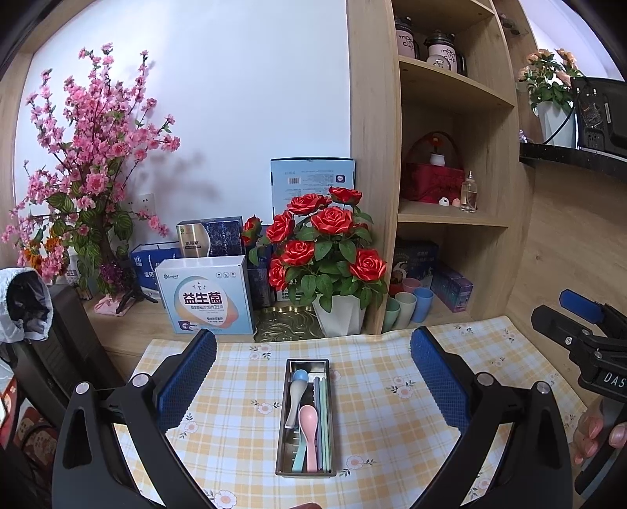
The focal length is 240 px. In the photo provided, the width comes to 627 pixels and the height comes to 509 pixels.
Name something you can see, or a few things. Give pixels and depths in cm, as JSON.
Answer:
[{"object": "white rose pot", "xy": [340, 319], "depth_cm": 61.9}, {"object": "blue bowl", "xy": [299, 375], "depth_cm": 50.3}, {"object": "yellow checked tablecloth", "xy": [392, 411], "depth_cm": 41.7}]

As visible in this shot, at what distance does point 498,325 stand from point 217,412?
883 mm

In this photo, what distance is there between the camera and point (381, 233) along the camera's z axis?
57.0cm

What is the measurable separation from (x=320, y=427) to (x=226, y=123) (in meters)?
0.92

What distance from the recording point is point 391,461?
12.11 inches

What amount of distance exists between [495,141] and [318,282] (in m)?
0.72

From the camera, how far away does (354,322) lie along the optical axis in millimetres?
633

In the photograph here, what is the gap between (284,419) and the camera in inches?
14.75

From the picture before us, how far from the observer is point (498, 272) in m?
0.61

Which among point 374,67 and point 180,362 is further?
point 374,67

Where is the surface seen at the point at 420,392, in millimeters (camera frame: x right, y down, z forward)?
(251, 305, 457)

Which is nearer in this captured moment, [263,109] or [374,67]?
[374,67]

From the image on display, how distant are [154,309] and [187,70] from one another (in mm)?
945

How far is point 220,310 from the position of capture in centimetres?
66.4

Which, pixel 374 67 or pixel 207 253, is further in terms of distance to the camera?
pixel 207 253

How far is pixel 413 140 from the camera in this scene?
2.478 feet

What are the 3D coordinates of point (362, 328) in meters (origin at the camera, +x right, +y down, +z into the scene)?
(0.158, 0.211, 0.718)

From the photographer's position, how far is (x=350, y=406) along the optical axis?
17.38 inches
